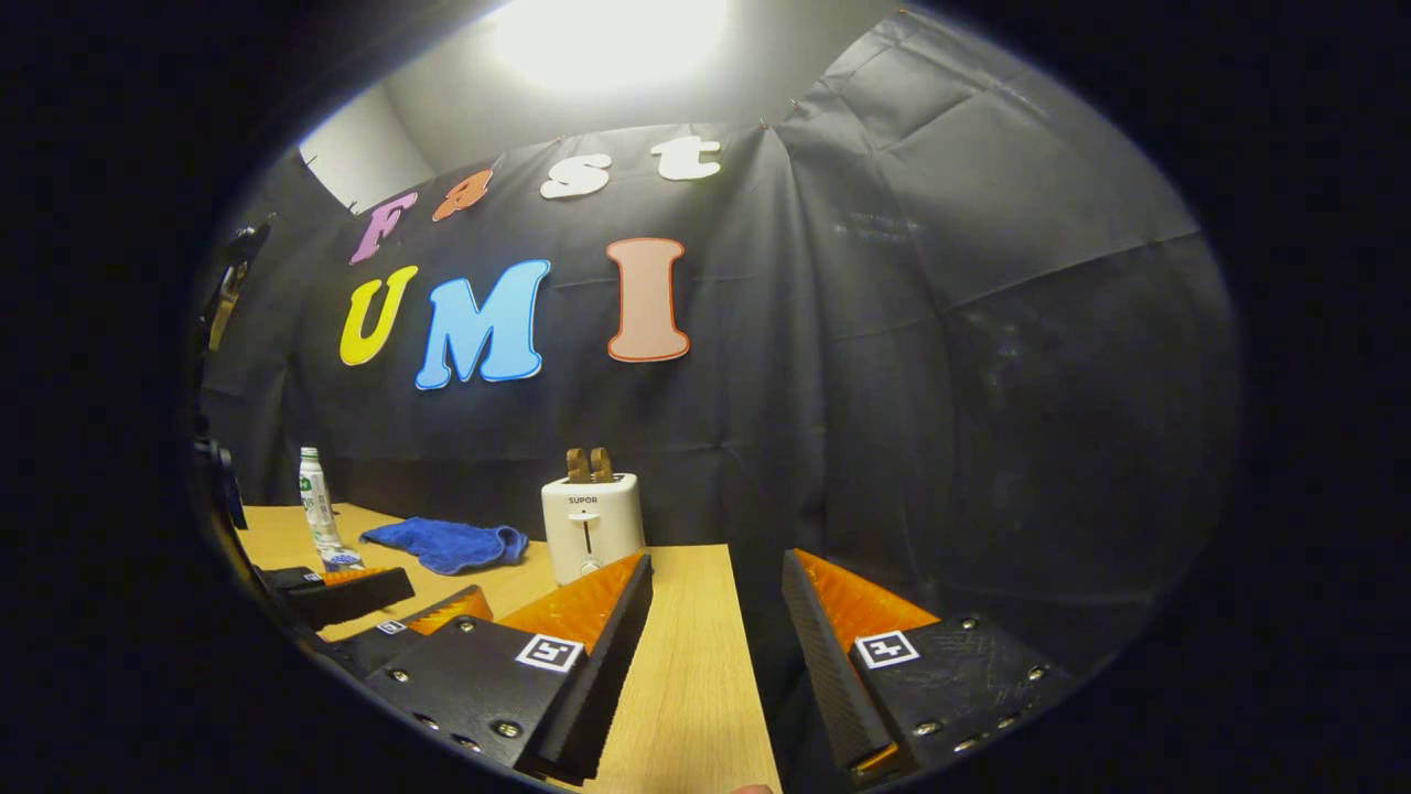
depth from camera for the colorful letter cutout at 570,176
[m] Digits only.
0.748
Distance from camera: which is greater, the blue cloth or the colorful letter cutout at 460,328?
colorful letter cutout
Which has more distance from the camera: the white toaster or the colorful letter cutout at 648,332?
colorful letter cutout
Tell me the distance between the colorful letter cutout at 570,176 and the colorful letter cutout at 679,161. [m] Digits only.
0.318
